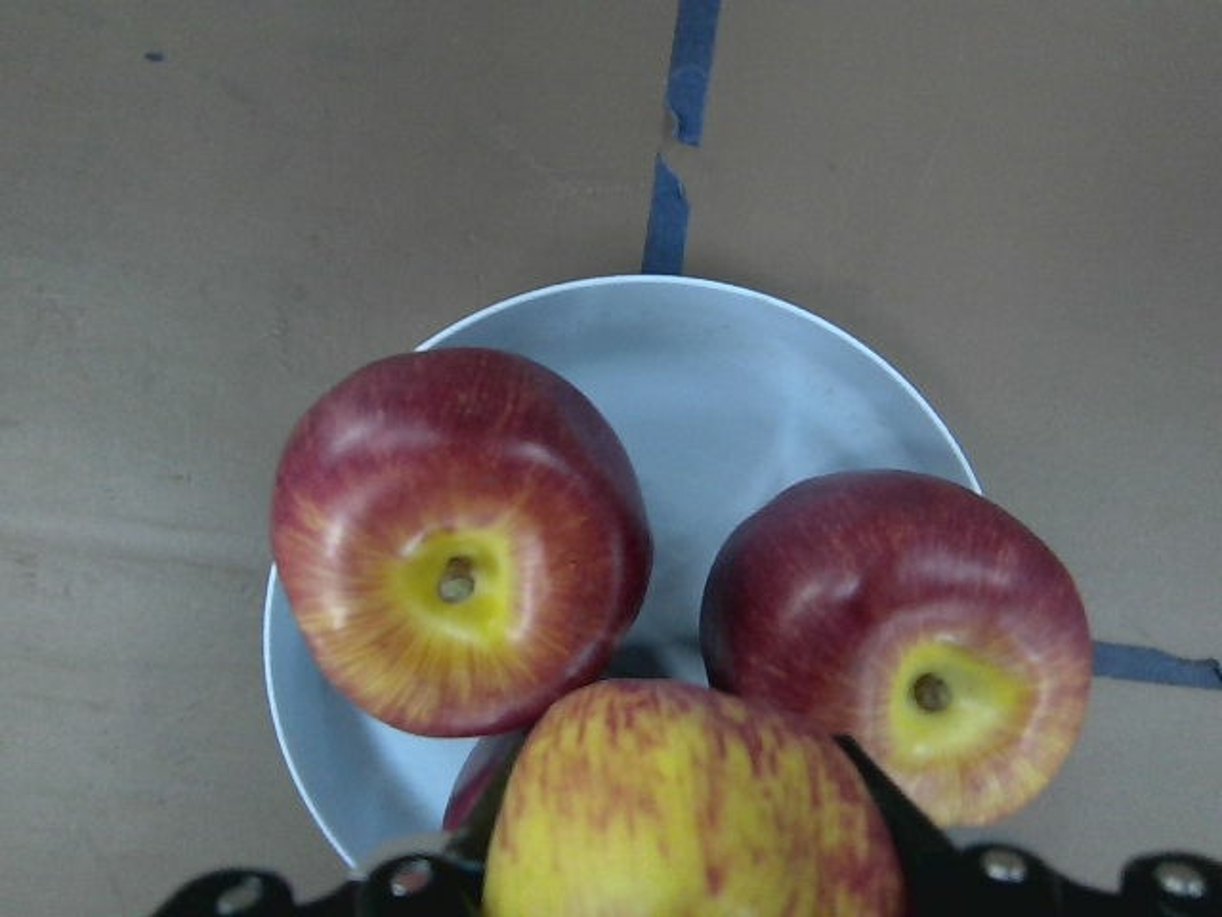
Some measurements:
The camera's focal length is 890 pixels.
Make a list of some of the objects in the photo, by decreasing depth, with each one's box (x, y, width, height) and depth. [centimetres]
blue tape: [1094, 642, 128, 48]; 24.5 cm
light blue bowl: [263, 275, 717, 592]; 22.0 cm
blue tape: [642, 155, 47, 120]; 21.8 cm
blue tape: [666, 0, 54, 145]; 21.2 cm

